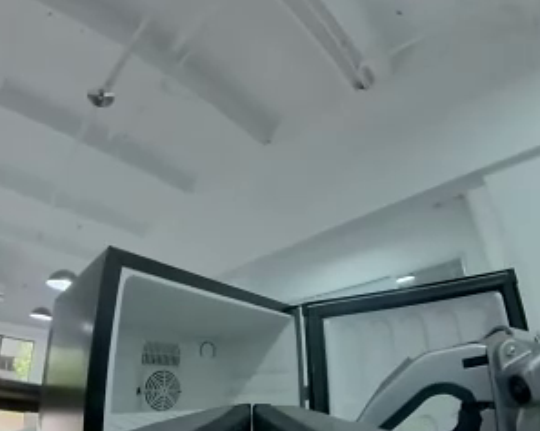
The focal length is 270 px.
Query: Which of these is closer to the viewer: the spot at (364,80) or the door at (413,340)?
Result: The door at (413,340) is closest.
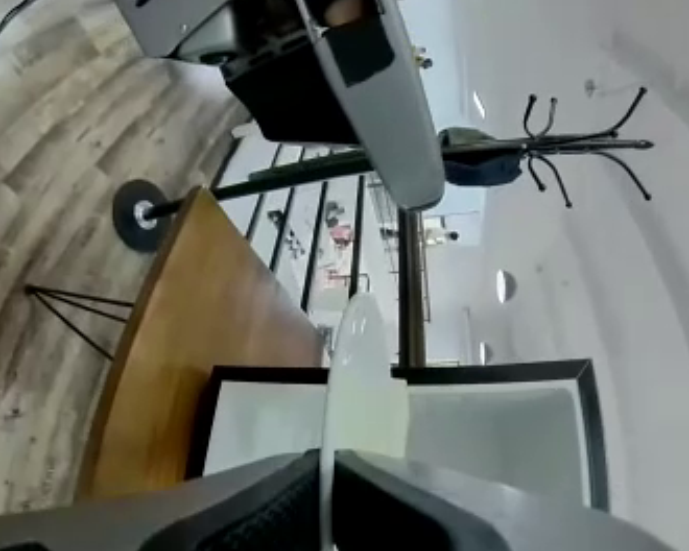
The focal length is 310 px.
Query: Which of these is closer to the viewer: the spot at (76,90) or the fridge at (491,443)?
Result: The fridge at (491,443) is closest.
